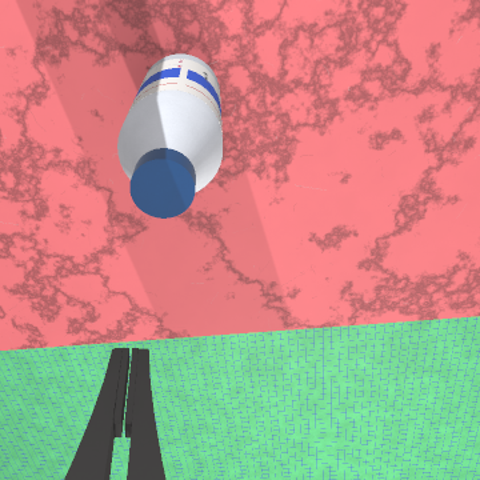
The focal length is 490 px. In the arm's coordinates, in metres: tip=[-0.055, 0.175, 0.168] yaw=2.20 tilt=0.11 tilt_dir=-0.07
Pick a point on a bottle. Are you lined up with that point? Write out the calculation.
Bottle: pixel (172, 135)
Spot straight below the gripper: (161, 193)
Offset right in the image ≈ 0.003 m
Offset up in the image ≈ 0.019 m
Image right, in the arm's axes = (cos(yaw), sin(yaw)) = (cos(2.20), sin(2.20)) = (-0.589, 0.808)
Image up, in the arm's axes = (-sin(yaw), cos(yaw)) = (-0.808, -0.589)
Move = offset right * image right + offset up * image up = 0.003 * (-0.589, 0.808) + 0.019 * (-0.808, -0.589) = (-0.017, -0.009) m
Goal = tip + move = (-0.055, 0.175) + (-0.017, -0.009) = (-0.072, 0.166) m
Length of the move = sqrt((-0.017)^2 + (-0.009)^2) = 0.019 m
Lined up (within 0.02 m)? 0.019 < 0.02, so yes
